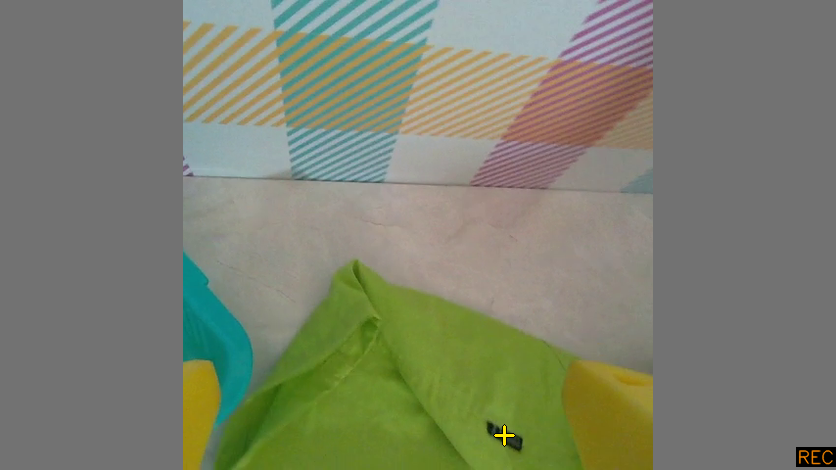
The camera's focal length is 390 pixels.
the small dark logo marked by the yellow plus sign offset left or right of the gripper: 90 mm to the right
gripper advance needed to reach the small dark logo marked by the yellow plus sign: 130 mm
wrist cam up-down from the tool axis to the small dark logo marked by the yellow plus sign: 195 mm down
